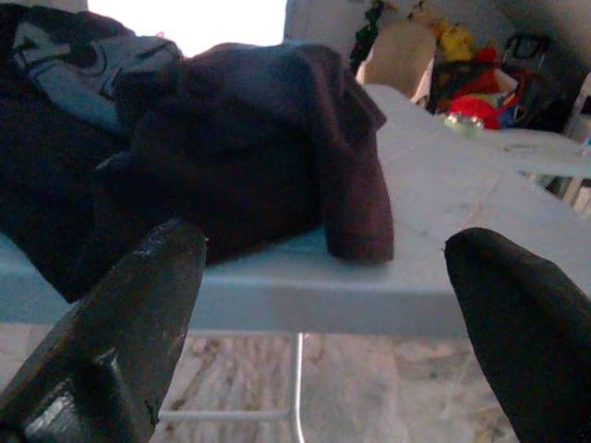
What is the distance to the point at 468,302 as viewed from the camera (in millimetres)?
91

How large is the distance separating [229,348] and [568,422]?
107.6cm

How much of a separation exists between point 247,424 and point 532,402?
942mm

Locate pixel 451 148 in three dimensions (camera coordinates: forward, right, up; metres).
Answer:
(0.439, 0.184, 0.083)

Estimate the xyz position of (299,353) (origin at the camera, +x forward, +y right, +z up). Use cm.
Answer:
(74.2, 0.9, -26.9)

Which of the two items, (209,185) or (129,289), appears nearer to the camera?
(129,289)

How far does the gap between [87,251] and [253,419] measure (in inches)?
27.95

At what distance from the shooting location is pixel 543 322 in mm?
66

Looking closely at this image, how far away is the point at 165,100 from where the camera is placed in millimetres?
204

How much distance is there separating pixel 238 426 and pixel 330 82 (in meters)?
0.881

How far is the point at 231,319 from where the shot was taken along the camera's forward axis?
0.690 feet

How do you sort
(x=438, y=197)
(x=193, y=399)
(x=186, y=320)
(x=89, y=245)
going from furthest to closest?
(x=193, y=399) → (x=438, y=197) → (x=89, y=245) → (x=186, y=320)

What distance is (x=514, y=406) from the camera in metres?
0.074

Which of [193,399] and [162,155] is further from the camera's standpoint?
[193,399]

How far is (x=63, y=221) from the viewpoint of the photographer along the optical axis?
190 millimetres

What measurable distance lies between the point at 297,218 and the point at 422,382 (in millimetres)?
985

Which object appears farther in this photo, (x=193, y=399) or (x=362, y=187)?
(x=193, y=399)

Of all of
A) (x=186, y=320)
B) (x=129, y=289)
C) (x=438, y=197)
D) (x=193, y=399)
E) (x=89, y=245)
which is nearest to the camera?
(x=129, y=289)

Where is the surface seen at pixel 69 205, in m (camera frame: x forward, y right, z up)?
(0.192, -0.116, 0.007)

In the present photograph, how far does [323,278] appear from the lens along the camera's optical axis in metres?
0.204

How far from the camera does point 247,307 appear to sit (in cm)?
20.7

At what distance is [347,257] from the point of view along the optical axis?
0.691 ft

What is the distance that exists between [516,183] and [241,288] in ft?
0.980
